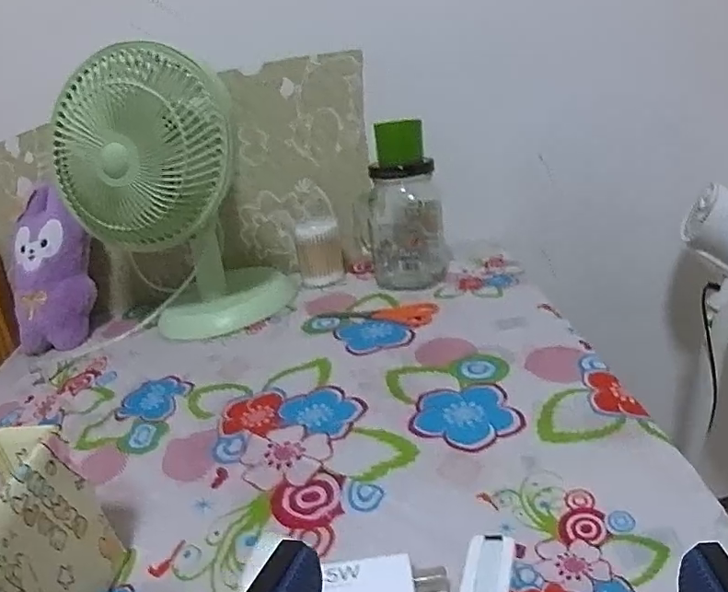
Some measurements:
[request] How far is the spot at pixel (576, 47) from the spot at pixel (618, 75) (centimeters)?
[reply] Approx. 7.3 cm.
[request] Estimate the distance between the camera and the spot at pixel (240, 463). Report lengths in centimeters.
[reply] Approx. 38.1 cm.
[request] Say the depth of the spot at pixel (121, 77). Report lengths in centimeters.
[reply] Approx. 48.6 cm.
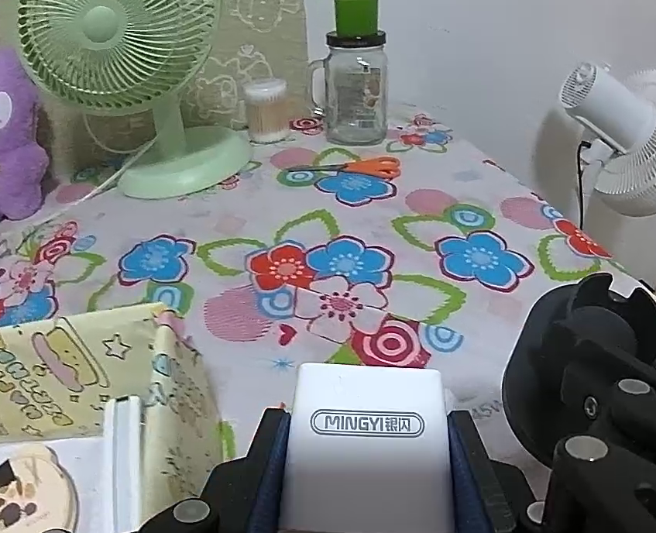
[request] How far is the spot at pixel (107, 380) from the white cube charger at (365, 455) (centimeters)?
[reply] Approx. 18.2 cm.
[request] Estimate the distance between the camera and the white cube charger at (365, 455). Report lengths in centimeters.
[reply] Approx. 10.2 cm.
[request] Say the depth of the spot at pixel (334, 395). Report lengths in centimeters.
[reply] Approx. 11.3 cm.
